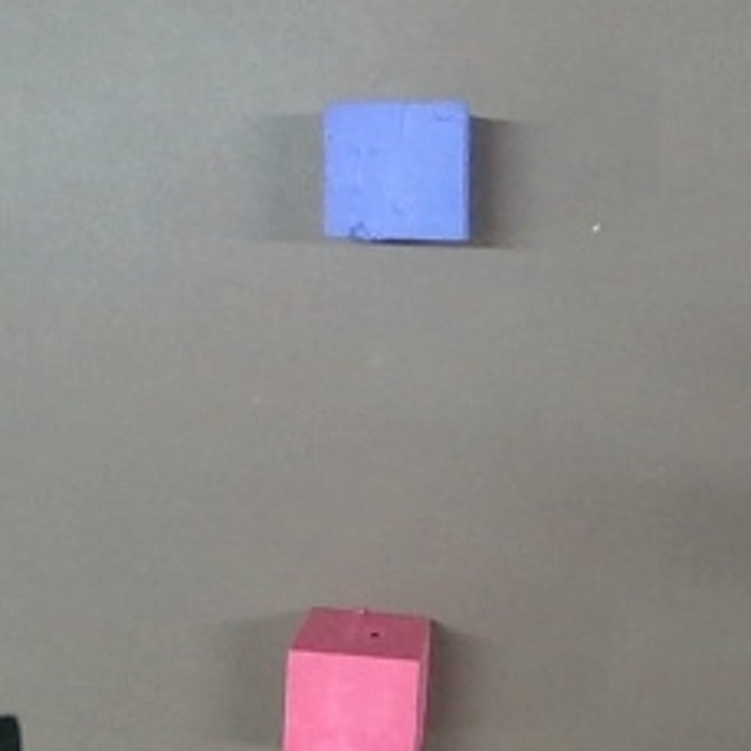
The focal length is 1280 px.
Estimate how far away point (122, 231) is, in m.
0.609
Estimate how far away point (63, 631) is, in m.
0.628
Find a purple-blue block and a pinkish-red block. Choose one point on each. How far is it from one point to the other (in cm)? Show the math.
Purple-blue block: at (398, 172), depth ≈ 54.5 cm
Pinkish-red block: at (359, 696), depth ≈ 56.6 cm
Offset across the image ≈ 23.2 cm
Depth offset = 56.6 − 54.5 = 2.1 cm
Straight-line distance = √(offset across the image² + depth offset²) = √(23.2² + 2.1²) = 23.3 cm
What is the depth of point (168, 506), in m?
0.620
